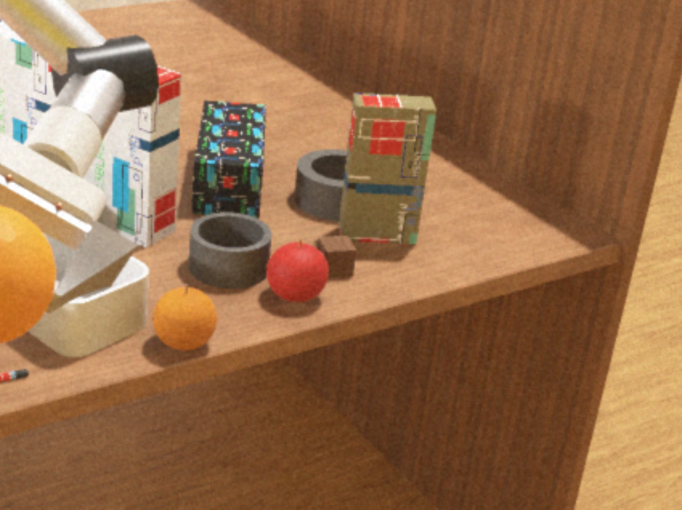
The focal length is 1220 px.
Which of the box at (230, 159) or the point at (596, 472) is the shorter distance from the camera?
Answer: The box at (230, 159)
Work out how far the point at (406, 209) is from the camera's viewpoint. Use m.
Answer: Approximately 1.47 m
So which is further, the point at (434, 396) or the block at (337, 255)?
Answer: The point at (434, 396)
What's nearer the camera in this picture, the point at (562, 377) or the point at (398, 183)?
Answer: The point at (398, 183)
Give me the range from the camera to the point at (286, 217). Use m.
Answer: Approximately 1.53 m
